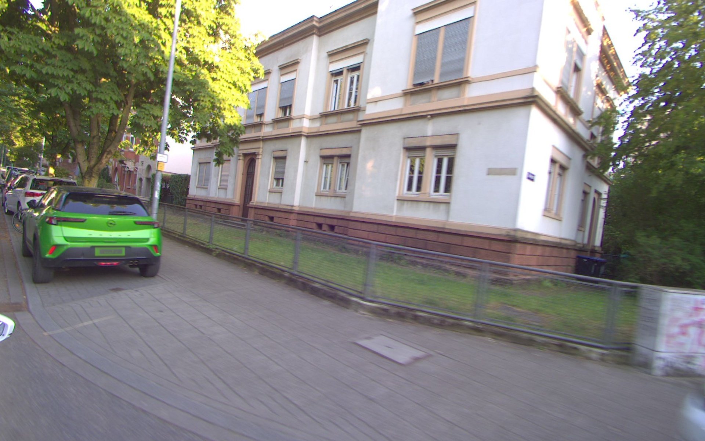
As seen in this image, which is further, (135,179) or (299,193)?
(135,179)

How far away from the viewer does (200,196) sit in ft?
82.6

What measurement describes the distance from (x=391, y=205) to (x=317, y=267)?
5067 mm

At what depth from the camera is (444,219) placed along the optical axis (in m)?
11.0

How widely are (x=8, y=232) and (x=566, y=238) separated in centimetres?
1696

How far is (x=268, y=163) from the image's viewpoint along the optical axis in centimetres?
1865

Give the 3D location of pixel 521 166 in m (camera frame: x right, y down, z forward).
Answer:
(4.36, -1.60, 9.44)

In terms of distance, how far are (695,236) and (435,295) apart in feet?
41.9

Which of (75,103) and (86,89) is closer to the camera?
(86,89)

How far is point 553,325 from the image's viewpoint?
5.50 metres

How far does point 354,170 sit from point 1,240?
10704mm

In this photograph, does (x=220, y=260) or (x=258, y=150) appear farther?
(x=258, y=150)

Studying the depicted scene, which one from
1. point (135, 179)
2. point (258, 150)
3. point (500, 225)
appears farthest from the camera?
point (135, 179)

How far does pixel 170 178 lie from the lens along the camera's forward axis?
93.2 ft

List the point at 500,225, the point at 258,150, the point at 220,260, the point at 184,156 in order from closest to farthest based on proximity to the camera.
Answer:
the point at 220,260 → the point at 500,225 → the point at 258,150 → the point at 184,156

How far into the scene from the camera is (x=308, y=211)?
53.5ft

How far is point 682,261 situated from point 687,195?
388 centimetres

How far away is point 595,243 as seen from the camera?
18.3m

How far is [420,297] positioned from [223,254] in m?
5.24

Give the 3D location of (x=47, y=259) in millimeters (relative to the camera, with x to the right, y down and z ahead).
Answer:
(-4586, 417, 5428)

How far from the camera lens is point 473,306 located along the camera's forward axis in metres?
6.35

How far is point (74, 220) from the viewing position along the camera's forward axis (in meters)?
5.63

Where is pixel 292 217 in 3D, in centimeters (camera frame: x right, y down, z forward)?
(-289, -58, 1683)
